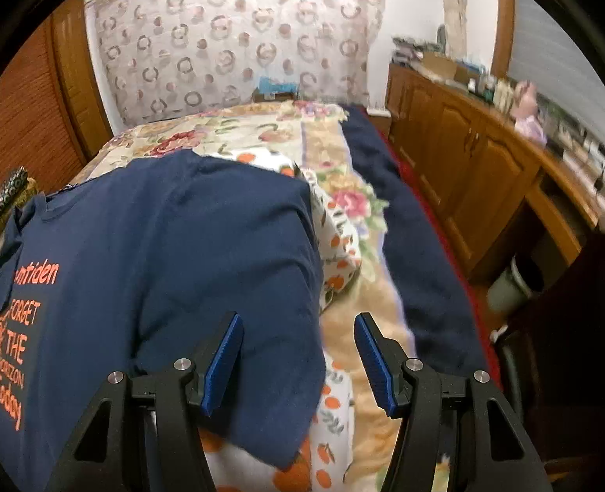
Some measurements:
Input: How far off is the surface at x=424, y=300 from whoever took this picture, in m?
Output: 0.417 m.
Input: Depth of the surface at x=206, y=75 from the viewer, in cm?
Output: 152.0 cm.
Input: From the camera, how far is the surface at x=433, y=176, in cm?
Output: 131.8 cm.
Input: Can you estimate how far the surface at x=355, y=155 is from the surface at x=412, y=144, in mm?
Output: 1038 mm.
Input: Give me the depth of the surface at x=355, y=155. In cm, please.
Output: 76.9 cm.
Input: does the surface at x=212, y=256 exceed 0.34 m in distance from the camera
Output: No.
